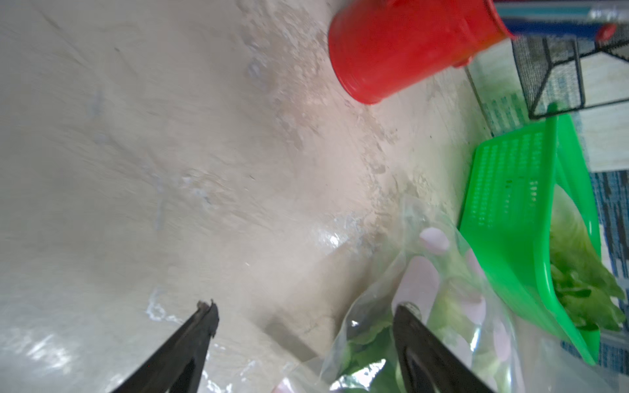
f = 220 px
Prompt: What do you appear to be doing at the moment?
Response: Probably handling bagged leafy greens

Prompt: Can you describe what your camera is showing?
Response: My gripper is over a pale, shiny surface, with a clear plastic bag of something leafy and green below it, a green basket holding more greens on the right, and a red container and a black mesh holder near the top.

Prompt: What distance is the red cup located at (402, 51) from the camera at? No need to be exact. Spell it out.
Response: sixteen centimetres

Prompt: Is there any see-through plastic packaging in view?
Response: Yes, a clear plastic bag

